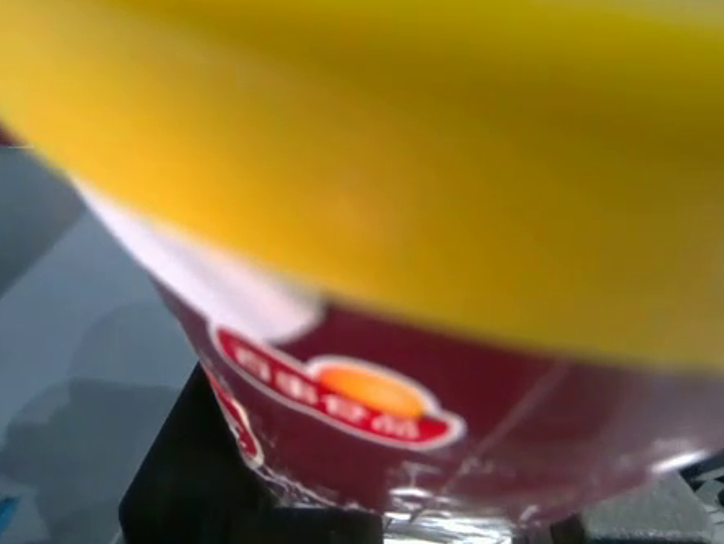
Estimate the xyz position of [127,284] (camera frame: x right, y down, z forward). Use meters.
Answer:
(-0.135, 0.007, 0.301)

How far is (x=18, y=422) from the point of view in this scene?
0.24 meters

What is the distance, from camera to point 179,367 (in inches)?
10.91

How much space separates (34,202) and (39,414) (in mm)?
145

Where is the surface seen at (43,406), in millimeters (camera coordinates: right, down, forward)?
(-153, 65, 247)

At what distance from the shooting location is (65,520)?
0.718 ft

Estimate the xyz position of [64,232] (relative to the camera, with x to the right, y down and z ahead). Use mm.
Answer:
(-180, -24, 313)

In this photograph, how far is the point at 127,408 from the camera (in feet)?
0.84

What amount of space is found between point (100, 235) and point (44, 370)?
0.09 m

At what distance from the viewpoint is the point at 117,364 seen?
26.9cm

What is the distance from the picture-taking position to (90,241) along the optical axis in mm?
314

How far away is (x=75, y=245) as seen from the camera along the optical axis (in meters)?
0.31

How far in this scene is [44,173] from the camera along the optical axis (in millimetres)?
338

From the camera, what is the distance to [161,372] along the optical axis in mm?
273
